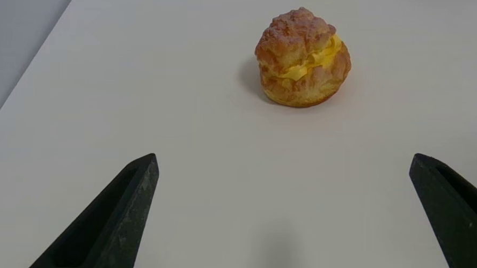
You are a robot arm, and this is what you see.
Hey, how wide's the puff @ (x=302, y=58)? About 7.5 cm.
Can you tell how far the puff @ (x=302, y=58) is from the camera? About 26.2 cm.
